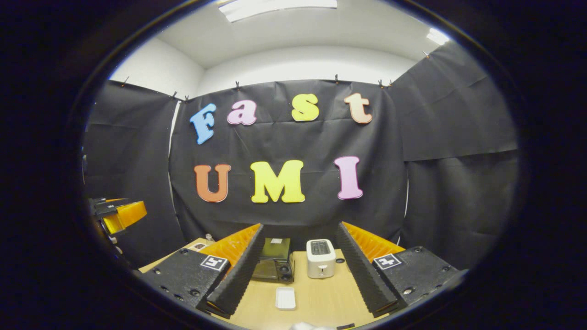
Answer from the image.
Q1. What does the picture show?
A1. A fisheye view past two gripper fingers shows a wooden table with a few small appliances, in front of black curtains with colourful letters on them.

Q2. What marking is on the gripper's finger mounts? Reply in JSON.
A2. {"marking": "black and white square tags"}

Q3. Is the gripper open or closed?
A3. Open

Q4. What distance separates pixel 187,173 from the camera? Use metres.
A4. 0.922

